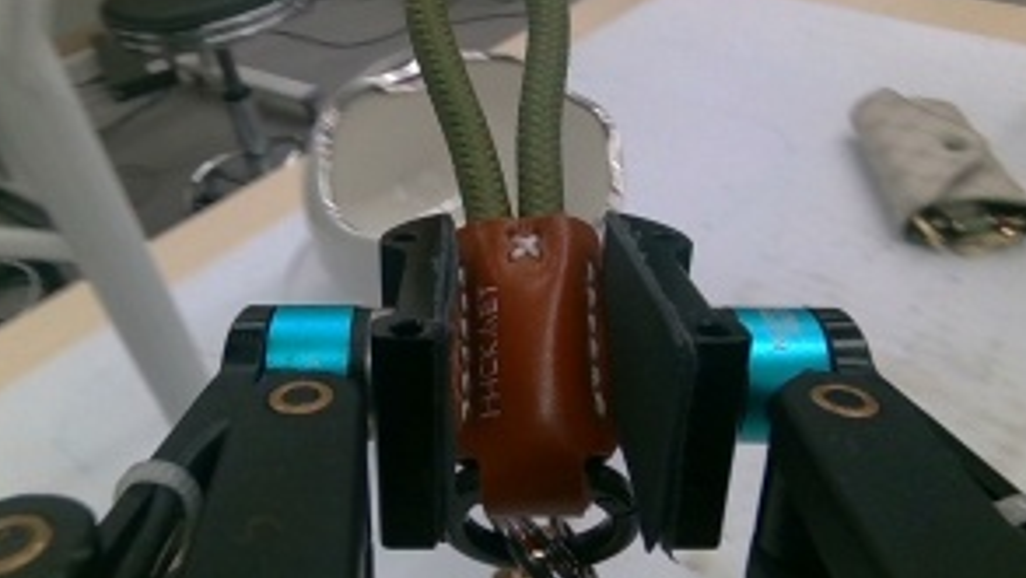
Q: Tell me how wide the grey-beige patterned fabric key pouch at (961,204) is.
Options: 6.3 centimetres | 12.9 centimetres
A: 6.3 centimetres
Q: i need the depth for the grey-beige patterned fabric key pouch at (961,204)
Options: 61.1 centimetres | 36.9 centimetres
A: 36.9 centimetres
